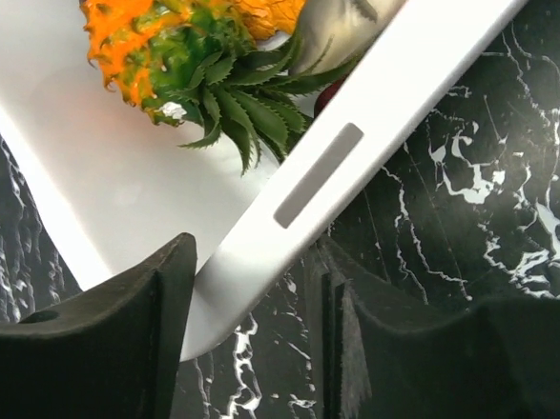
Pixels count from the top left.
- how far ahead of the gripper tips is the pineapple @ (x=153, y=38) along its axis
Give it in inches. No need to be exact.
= 5
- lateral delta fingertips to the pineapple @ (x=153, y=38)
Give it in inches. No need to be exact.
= 2 left
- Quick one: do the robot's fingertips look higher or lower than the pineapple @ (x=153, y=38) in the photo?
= lower
